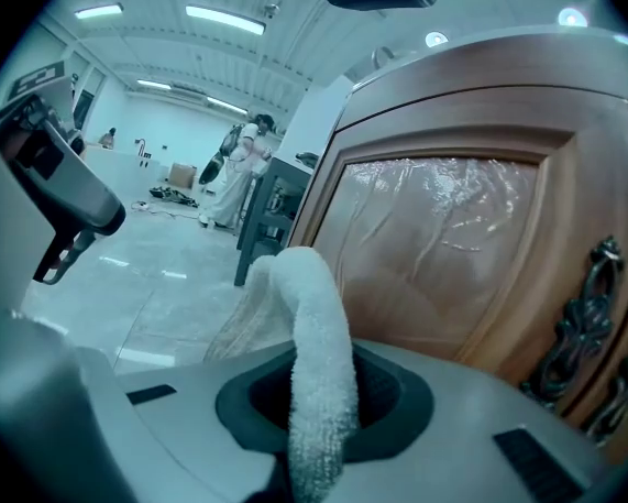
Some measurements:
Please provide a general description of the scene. The photo shows a bright workshop-like room with a glossy floor and ceiling lights, seen through a wide-angle lens. In the foreground, a towel-like item hangs over a dark-rimmed opening in a grey device, beside wooden furniture with a panelled front and decorative hardware. A person in pale clothing stands in the background near a dark table or shelf unit.
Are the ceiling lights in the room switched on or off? They are switched on.
Depth reading at the white cloth seen at <316, 335>? 7.0 cm.
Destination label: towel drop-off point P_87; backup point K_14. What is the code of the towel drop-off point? P_87
I want to know how far pixel <186, 290> is from the camera. 76.6 cm.
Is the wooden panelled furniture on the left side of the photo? No, it is on the right side.
